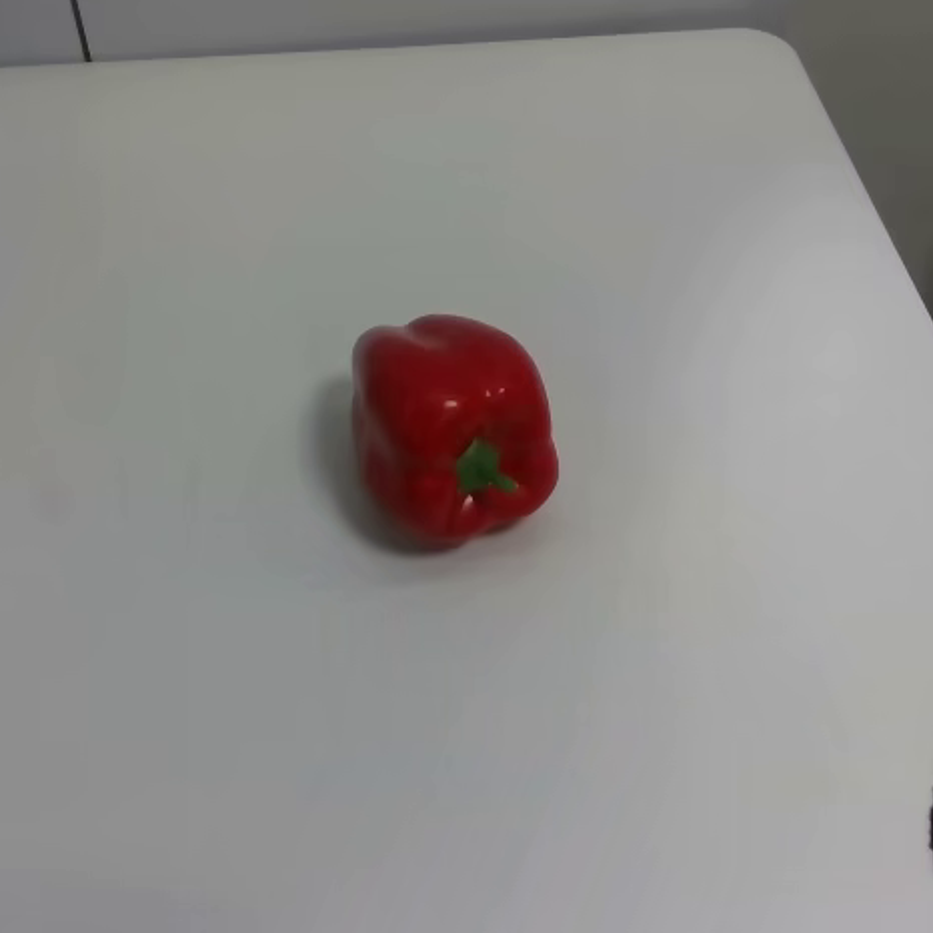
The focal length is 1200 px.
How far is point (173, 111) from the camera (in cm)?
63.6
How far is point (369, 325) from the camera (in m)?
0.536
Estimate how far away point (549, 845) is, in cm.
38.6
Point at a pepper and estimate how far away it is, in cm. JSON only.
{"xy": [451, 431], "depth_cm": 42.0}
